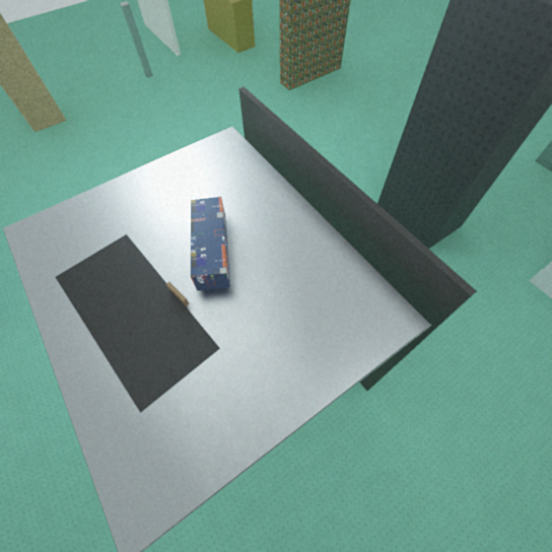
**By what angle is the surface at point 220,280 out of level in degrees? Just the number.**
90

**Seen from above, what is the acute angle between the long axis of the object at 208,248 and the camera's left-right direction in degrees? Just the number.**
83

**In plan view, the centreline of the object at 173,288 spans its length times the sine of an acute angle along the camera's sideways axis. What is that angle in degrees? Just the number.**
44

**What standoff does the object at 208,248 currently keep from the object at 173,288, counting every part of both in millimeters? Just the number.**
35

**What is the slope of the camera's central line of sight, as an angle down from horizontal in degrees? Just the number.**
60

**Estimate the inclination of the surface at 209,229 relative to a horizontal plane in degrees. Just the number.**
0

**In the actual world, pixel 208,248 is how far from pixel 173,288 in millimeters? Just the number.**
130

